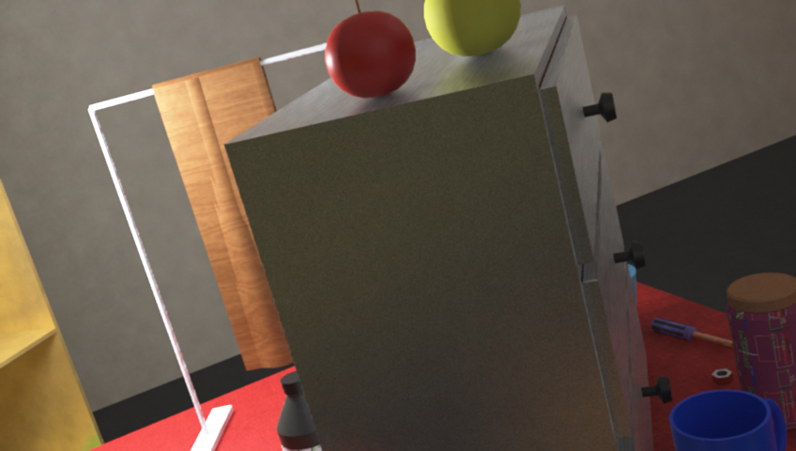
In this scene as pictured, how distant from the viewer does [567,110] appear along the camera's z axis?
2.230 ft

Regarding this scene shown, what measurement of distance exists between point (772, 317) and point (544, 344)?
0.332 metres

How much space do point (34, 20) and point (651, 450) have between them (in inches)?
124.41

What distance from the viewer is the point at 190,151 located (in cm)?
112.5

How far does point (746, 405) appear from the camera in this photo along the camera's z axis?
0.819 m

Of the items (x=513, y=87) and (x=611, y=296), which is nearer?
(x=513, y=87)

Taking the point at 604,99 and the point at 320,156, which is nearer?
the point at 320,156

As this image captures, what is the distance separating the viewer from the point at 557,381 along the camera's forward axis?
686 millimetres

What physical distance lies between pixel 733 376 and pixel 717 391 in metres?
0.250

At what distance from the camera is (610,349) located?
0.685 metres

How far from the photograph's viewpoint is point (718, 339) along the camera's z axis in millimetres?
1123

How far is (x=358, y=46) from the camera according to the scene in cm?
67.5

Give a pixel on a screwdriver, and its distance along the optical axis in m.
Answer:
(686,333), 1.160 m

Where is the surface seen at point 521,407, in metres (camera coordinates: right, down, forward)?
(0.094, 0.139, 0.699)

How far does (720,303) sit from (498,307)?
273.5 centimetres

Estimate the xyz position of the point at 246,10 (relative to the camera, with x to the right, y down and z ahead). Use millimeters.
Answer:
(-615, -871, 3715)

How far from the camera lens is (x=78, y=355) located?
12.123ft

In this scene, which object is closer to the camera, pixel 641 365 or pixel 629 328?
pixel 629 328
